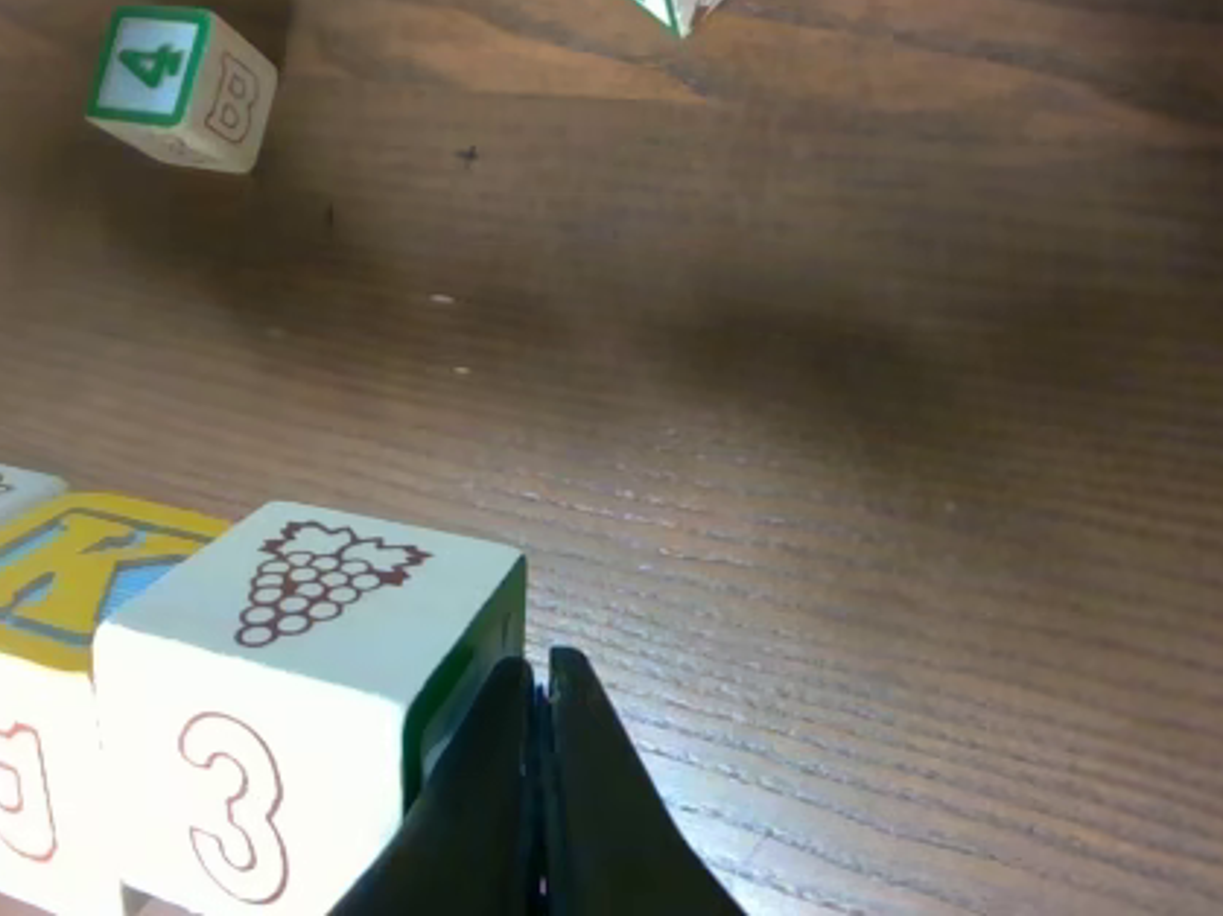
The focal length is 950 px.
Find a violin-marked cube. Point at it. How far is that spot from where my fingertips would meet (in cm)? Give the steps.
Where the fingertips would meet: pixel (508, 735), depth ≈ 9.5 cm
Violin-marked cube: pixel (185, 86), depth ≈ 21.1 cm
Forward = object depth - fingertip depth = 21.1 - 9.5 = 11.6 cm
Right of the fingertips ≈ -7.2 cm
Down from the fingertips ≈ -10.2 cm
Distance = √(forward² + right² + down²) = √(11.6² + (-7.2)² + (-10.2)²) = 17.0 cm
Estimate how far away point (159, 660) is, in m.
0.081
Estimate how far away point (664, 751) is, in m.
0.192
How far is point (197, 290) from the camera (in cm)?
23.9
